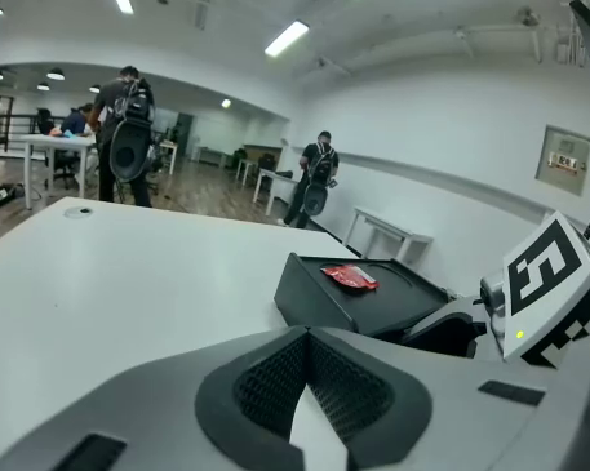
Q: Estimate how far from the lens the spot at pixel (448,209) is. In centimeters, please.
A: 176 cm.
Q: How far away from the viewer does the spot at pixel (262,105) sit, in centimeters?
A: 394 cm.
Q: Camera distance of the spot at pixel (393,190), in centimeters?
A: 236 cm.
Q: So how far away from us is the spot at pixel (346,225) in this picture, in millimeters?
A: 3042 mm.
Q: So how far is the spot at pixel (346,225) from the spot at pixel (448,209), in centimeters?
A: 153 cm.
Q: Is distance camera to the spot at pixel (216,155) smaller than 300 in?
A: Yes.
